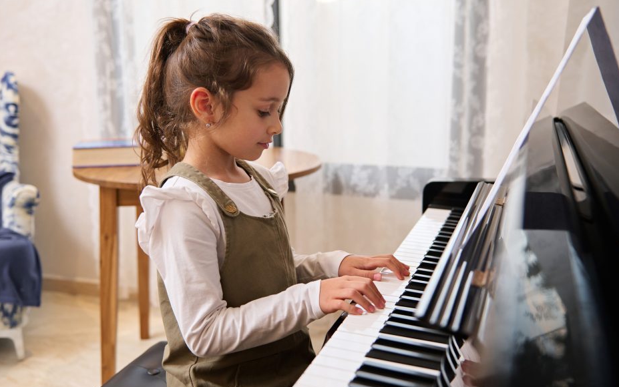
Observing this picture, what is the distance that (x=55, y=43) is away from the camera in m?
2.80

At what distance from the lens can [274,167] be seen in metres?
1.37

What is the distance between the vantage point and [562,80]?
147cm

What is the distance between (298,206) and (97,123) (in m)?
1.00

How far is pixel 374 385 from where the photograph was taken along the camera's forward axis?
0.66 meters

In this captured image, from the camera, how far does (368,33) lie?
2.27 metres

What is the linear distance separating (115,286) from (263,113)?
110 cm

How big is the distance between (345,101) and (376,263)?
1363mm

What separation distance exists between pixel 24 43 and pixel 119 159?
4.02ft

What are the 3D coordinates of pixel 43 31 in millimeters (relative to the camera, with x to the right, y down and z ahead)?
(-1217, -740, 2806)

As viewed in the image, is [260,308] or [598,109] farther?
[598,109]

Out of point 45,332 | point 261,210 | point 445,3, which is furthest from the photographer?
point 45,332

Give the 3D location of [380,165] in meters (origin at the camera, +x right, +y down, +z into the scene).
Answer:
(0.27, -0.11, 2.36)

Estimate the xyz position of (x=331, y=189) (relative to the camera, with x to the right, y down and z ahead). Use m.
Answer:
(0.09, -0.02, 2.44)

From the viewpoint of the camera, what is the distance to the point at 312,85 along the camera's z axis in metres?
2.36

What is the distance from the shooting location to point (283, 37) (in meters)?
2.40

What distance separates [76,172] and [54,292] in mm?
1407

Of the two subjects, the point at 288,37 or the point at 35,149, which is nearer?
the point at 288,37

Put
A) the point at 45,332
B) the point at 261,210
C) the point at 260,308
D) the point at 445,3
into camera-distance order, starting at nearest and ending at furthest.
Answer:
the point at 260,308, the point at 261,210, the point at 445,3, the point at 45,332

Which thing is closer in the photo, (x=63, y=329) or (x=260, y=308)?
(x=260, y=308)

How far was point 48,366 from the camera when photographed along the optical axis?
7.35 ft

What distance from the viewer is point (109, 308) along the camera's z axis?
6.37 feet

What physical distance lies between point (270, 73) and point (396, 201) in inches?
54.1
